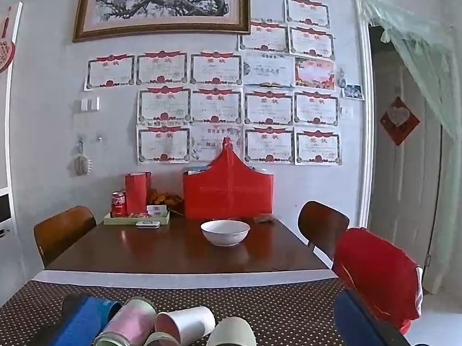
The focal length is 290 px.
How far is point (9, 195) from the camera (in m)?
1.454
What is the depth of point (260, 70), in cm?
142.9
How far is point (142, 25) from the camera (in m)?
1.315
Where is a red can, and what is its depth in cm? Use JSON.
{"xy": [118, 197], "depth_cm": 135.7}
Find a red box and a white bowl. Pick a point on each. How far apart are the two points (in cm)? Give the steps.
Red box: at (230, 188), depth: about 134.5 cm
White bowl: at (227, 237), depth: about 97.5 cm
Offset in the image plane: about 19.7 cm
Depth offset = 134.5 - 97.5 = 37.0 cm
Straight-line distance = sqrt(offset in the image plane^2 + depth offset^2) = sqrt(19.7^2 + 37.0^2) = 41.9 cm
